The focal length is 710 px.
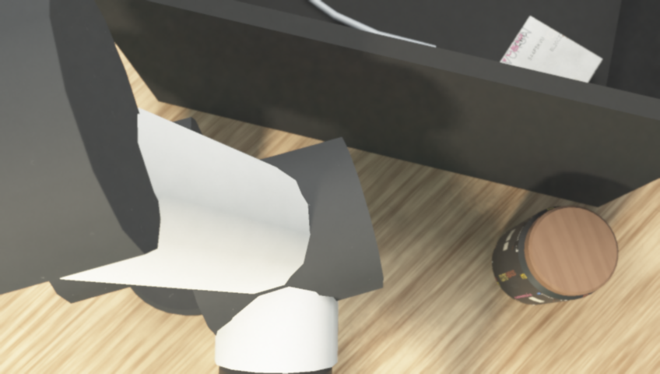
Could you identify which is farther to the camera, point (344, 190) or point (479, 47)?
point (479, 47)

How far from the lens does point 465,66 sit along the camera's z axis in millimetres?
411

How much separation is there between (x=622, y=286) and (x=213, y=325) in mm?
388

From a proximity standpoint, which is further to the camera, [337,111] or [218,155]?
[337,111]

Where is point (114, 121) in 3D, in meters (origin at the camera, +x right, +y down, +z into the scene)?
(-0.064, -0.019, 0.210)

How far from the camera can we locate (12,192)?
0.557ft

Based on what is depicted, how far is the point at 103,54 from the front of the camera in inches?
8.62

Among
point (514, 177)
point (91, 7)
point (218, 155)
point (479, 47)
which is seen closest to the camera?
point (91, 7)

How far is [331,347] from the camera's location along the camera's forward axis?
1.245ft

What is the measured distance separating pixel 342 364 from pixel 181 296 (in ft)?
0.474

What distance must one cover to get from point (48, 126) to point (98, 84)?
0.037m

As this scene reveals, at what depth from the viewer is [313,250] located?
358mm

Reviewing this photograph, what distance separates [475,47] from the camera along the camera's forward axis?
64.4 cm

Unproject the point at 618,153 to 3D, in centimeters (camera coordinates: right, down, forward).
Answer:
(19.2, -2.3, 47.3)

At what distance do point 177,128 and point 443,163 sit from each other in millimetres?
359

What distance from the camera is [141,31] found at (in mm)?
473

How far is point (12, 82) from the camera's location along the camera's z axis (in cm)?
16.7
